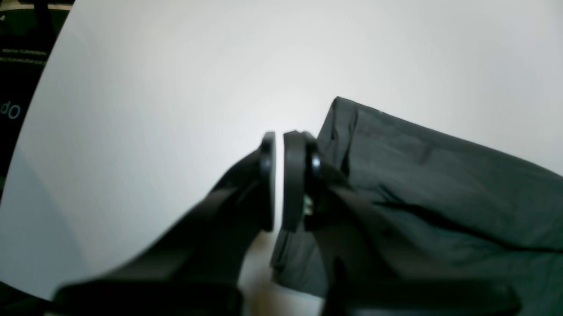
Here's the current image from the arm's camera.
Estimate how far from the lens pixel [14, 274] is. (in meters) 0.187 metres
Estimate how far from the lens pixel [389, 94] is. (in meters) 0.245 metres
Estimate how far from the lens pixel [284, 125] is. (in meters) 0.232 metres
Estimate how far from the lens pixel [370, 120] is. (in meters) 0.232 metres
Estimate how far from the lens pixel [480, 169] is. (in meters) 0.231 metres
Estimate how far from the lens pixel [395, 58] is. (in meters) 0.254 metres
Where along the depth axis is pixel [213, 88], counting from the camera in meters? 0.232 metres
